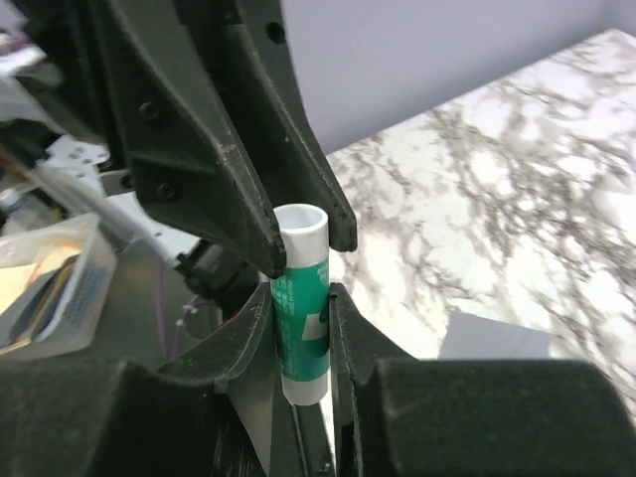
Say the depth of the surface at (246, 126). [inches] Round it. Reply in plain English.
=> The camera sees the surface at (246, 126) at a depth of 5in.
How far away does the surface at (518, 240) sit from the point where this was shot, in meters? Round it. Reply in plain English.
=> The surface at (518, 240) appears at a camera distance of 0.52m.
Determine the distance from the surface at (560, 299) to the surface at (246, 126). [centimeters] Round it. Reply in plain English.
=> A straight line from the surface at (560, 299) to the surface at (246, 126) would be 46cm long.
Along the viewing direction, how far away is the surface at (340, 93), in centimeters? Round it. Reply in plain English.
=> The camera is separated from the surface at (340, 93) by 72cm.
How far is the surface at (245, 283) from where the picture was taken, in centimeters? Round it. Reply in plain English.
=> The distance between the lens and the surface at (245, 283) is 58cm.
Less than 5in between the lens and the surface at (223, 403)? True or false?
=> true
